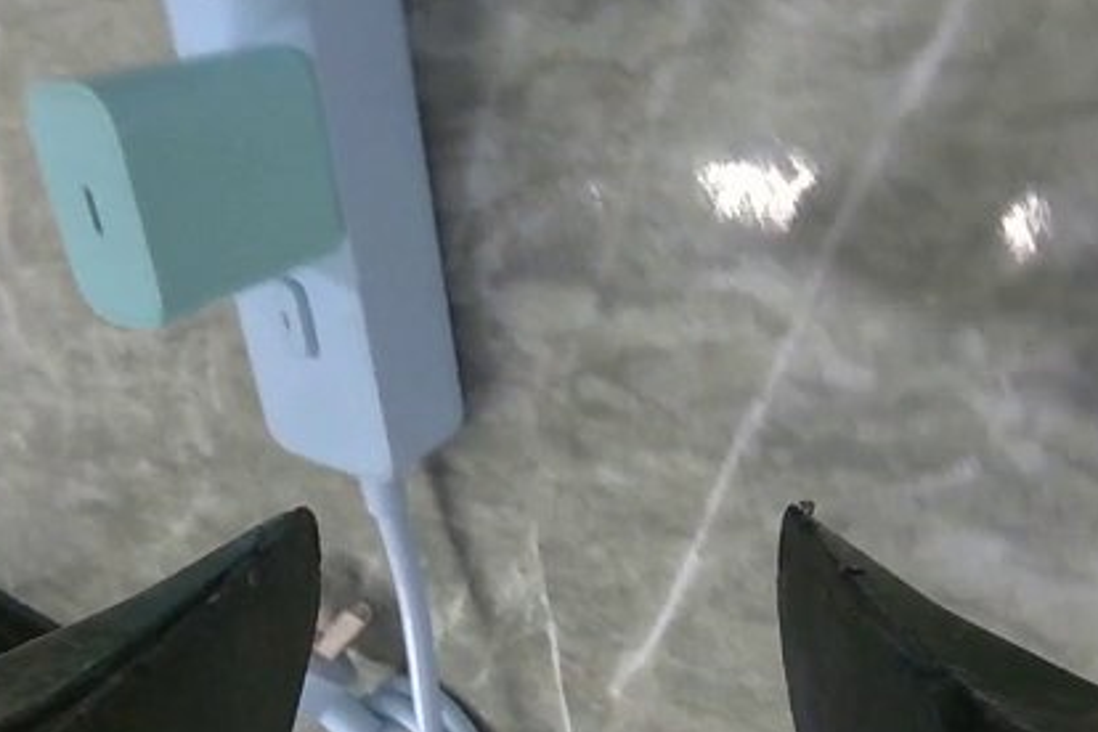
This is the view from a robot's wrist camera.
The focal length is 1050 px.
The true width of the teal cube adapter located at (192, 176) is 4.9 centimetres.
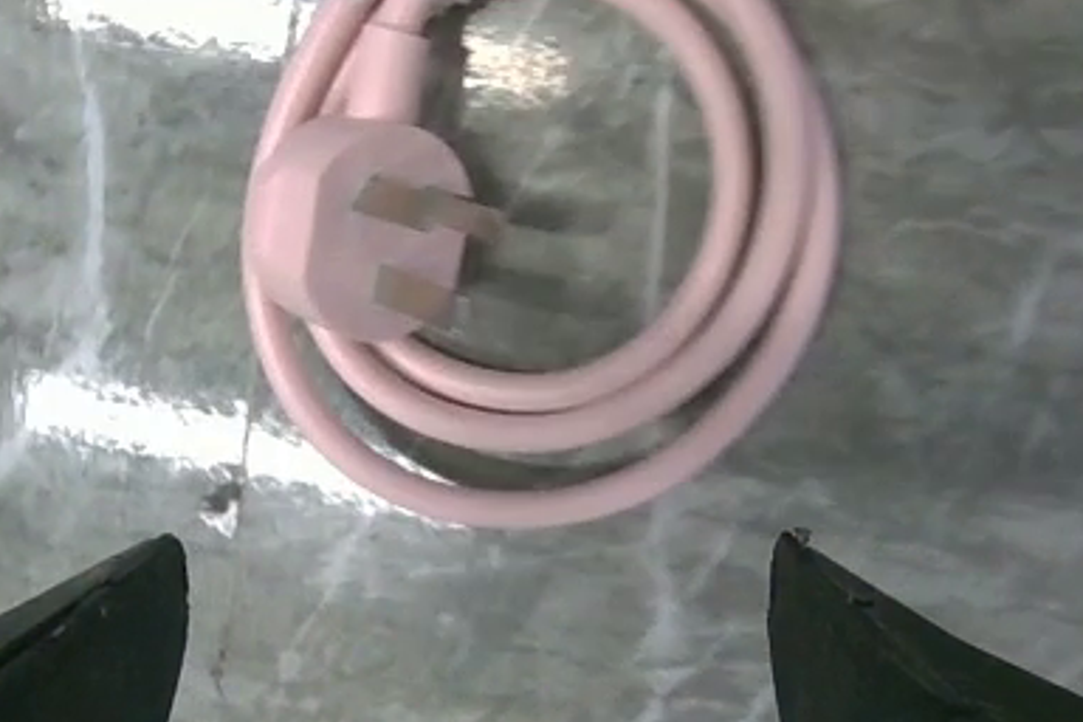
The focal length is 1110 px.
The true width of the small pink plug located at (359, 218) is 3.8 centimetres.
